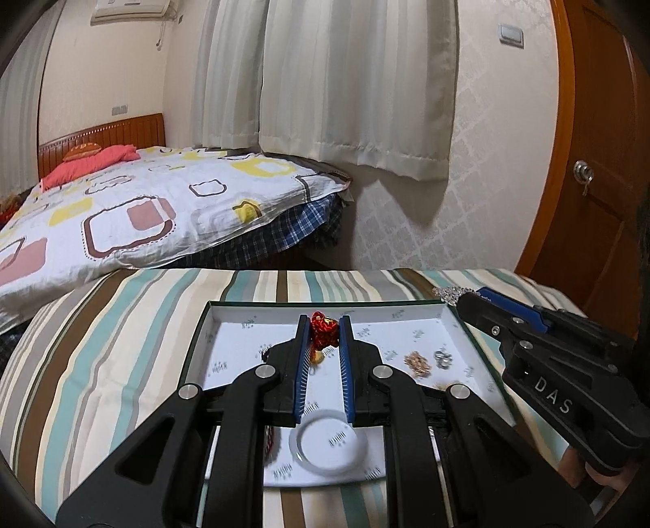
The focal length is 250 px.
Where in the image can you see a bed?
(142, 211)

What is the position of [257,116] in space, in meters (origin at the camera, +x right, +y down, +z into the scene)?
(-0.338, -0.730, 1.074)

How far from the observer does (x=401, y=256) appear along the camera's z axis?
96.9 cm

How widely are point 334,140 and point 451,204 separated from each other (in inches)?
18.62

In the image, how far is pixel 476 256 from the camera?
778mm

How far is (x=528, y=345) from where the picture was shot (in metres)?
0.072

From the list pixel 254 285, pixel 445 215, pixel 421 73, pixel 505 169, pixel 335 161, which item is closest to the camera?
pixel 254 285

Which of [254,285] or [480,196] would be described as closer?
[254,285]

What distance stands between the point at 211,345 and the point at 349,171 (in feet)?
2.815

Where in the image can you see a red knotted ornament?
(323,326)

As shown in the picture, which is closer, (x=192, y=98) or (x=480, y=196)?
(x=480, y=196)

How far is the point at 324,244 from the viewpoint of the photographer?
1.126 metres

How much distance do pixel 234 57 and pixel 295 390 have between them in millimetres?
1411

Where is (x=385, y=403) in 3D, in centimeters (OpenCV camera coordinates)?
(1.8, 4.2, 6.4)

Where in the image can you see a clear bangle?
(328,446)

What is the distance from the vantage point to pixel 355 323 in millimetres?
326

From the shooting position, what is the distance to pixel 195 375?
0.707 ft

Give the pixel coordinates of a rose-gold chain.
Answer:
[418,361]

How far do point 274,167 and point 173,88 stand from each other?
190.1 cm

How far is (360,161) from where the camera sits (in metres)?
0.866

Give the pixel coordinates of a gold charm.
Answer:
(317, 357)

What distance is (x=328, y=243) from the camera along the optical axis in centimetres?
111.1

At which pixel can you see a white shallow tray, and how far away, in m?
[260,310], 0.299 m
